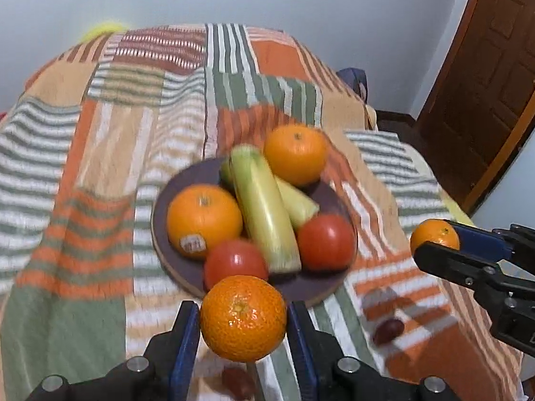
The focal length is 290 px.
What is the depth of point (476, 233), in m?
0.15
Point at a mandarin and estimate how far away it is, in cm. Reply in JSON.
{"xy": [242, 317], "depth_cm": 10.7}
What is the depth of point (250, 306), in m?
0.11
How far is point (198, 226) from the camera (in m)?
0.22
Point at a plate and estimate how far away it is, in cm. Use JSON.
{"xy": [162, 237], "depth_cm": 24.3}
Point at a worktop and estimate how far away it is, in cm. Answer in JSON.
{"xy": [63, 232], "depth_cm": 22.5}
